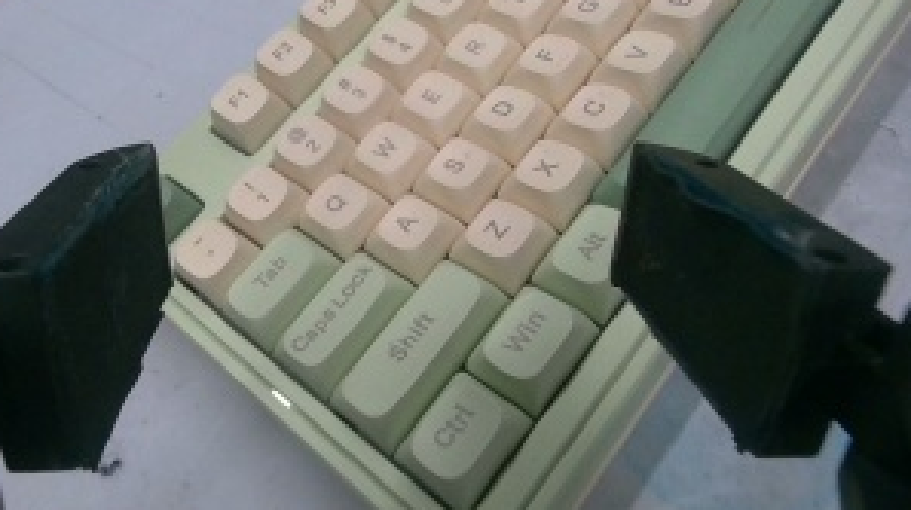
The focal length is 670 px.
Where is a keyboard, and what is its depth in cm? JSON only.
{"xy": [585, 7], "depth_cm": 16.9}
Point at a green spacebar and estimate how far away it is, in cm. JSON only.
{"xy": [710, 108], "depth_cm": 14.4}
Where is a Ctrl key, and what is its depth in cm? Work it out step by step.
Location: (472, 429)
Edges: (428, 488), (497, 398)
Size in pixels = sqrt((497 - 428)^2 + (488 - 398)^2) = 113 px
True size: about 2.1 cm
Depth = focal length * true size / size in pixels = 670 * 2.1 / 113 = 12.5 cm
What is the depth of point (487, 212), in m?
0.15
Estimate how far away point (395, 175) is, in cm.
16.2
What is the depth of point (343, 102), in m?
0.17
